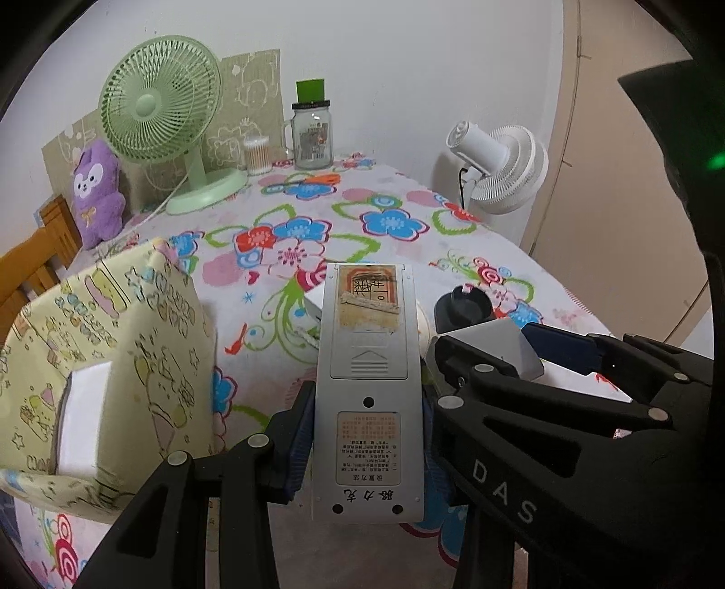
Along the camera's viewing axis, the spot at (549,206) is 95.4 centimeters out.
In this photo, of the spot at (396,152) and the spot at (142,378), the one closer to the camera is the spot at (142,378).
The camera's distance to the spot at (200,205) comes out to 38.7 centimeters.
